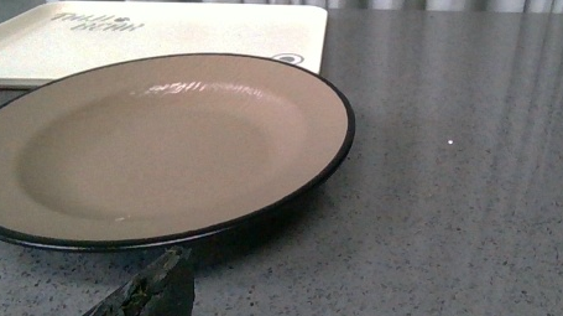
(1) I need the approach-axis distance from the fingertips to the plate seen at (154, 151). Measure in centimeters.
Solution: The plate seen at (154, 151) is 20.7 cm ahead.
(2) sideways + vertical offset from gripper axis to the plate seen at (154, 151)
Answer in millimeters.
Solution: The gripper should go 135 mm left and 94 mm down.
